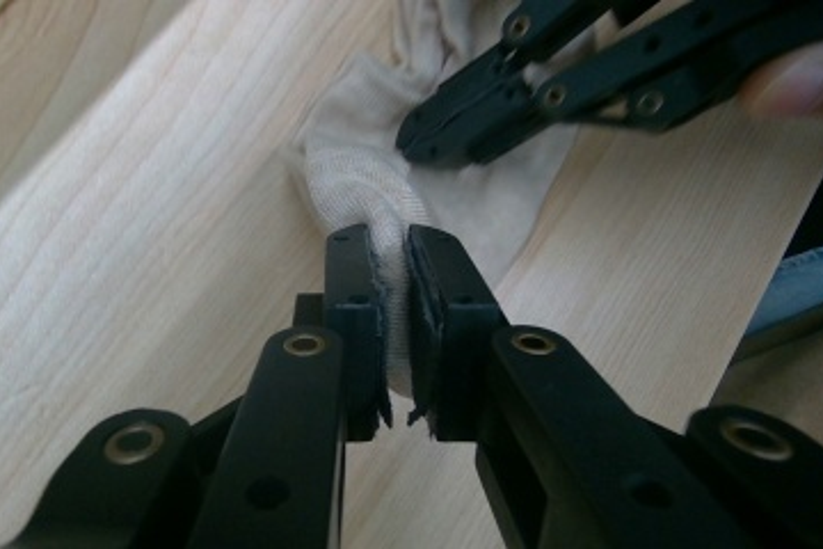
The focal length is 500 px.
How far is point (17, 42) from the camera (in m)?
0.160
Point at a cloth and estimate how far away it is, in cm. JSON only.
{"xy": [478, 200], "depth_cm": 17.6}
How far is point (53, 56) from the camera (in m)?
0.161
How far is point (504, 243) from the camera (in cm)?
17.4
